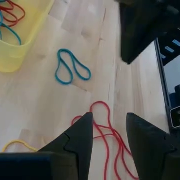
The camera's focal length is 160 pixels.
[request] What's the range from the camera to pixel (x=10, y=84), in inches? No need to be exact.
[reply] About 9 inches
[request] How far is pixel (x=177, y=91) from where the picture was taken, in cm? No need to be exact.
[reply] About 117 centimeters
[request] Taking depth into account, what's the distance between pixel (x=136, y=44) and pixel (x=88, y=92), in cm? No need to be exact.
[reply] About 12 centimeters
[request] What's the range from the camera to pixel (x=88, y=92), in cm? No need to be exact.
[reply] About 28 centimeters
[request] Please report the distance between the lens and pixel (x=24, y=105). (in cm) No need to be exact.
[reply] About 22 centimeters
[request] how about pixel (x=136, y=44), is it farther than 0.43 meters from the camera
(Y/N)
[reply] N
